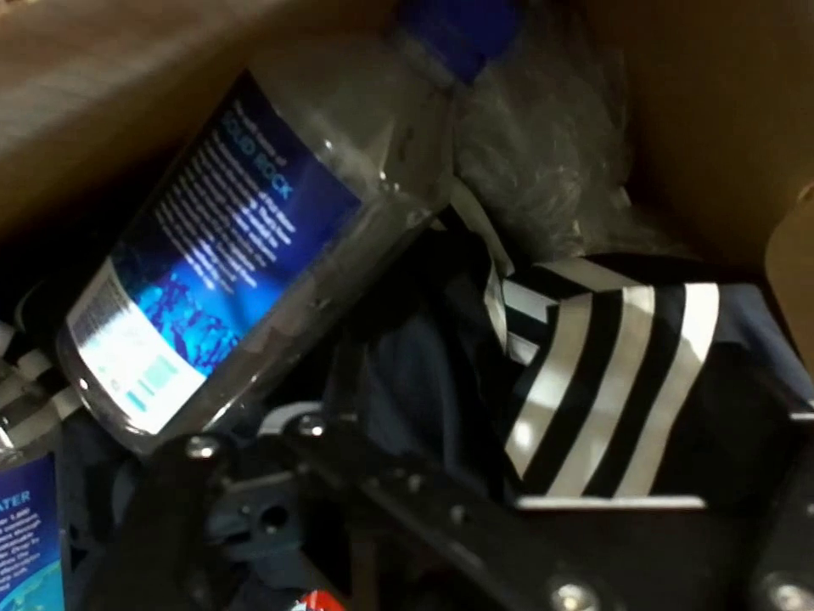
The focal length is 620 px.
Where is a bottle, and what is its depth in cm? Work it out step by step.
Pixel: (297, 195)
Opposite edges: (201, 131), (380, 271)
Span in the image = sqrt((380 - 201)**2 + (271 - 131)**2) = 227 px
Real span ~ 6.2 cm
Distance from the camera = focal length * real span / span in the image = 620 * 6.2 / 227 = 16.9 cm
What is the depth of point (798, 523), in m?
0.083
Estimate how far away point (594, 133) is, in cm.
24.2
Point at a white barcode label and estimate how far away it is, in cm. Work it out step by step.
Pixel: (150, 380)
Opposite edges: (82, 296), (176, 411)
Span in the image = sqrt((176 - 82)**2 + (411 - 296)**2) = 149 px
Real span ~ 4.7 cm
Distance from the camera = focal length * real span / span in the image = 620 * 4.7 / 149 = 19.6 cm
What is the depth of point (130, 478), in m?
0.250
